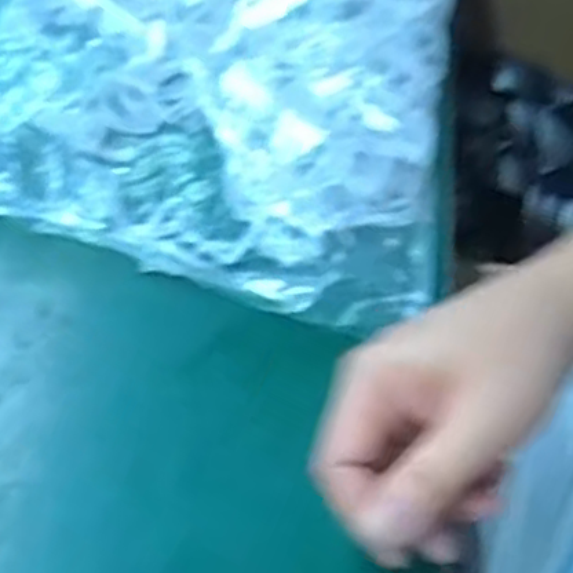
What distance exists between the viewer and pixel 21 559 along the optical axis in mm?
389

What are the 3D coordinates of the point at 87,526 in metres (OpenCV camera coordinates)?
(-0.090, 0.109, 0.399)

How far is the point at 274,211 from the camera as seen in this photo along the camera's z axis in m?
0.486

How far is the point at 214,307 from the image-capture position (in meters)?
0.463

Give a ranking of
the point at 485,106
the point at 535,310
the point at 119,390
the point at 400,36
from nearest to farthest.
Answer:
the point at 535,310, the point at 119,390, the point at 400,36, the point at 485,106

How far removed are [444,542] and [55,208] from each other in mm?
265

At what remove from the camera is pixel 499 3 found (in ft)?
2.814

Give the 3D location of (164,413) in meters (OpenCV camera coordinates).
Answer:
(-0.060, 0.062, 0.432)

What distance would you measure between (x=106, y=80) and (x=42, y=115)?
0.053 m

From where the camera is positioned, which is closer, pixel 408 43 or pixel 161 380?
pixel 161 380

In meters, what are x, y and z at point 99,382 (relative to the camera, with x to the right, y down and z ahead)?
(-0.093, 0.048, 0.438)

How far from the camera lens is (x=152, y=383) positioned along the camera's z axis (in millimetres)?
441

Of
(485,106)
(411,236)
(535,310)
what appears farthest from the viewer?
(485,106)

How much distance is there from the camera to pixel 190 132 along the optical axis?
521 millimetres

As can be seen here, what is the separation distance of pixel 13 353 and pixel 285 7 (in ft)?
0.888

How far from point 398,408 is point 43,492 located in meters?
0.170

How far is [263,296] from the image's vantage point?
465 mm

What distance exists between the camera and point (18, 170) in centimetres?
47.8

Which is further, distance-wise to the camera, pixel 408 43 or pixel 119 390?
pixel 408 43

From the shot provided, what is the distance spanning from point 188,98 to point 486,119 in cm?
42.6

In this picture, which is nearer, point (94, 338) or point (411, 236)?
point (94, 338)

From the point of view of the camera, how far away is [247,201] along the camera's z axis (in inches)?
19.57

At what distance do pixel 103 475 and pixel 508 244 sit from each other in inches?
20.67
